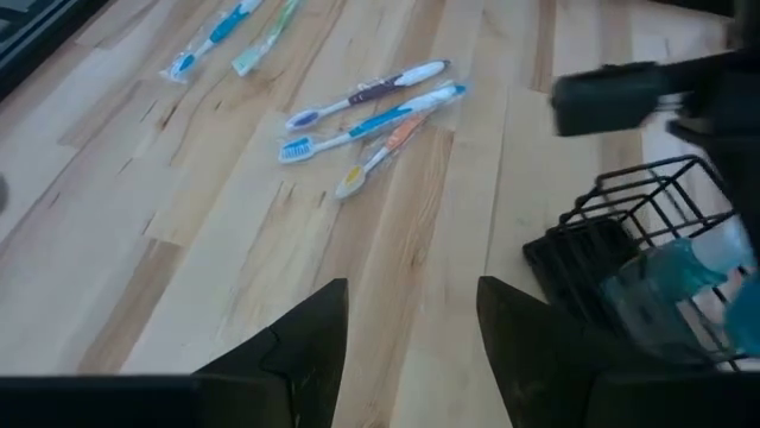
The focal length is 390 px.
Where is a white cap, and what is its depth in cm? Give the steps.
Position in the image: (721, 247)
Opposite edges: (713, 227), (730, 269)
Apparent span = √((730 - 713)² + (269 - 227)²) = 45 px
Actual span ≈ 2.3 cm
Distance = focal length · actual span / apparent span = 390 · 2.3 / 45 = 19.9 cm
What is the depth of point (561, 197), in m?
0.330
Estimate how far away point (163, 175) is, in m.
0.316
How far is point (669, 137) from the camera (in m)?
0.373
